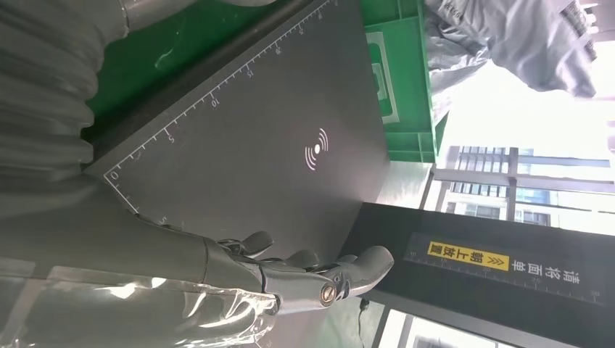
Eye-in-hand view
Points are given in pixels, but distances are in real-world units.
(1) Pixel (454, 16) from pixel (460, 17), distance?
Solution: 0.010m
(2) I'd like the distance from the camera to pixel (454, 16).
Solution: 0.422m
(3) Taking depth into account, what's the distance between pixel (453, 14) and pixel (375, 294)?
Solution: 0.385m
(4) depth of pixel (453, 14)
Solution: 0.422m
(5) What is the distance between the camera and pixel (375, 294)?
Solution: 0.379m
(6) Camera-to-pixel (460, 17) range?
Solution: 0.424m
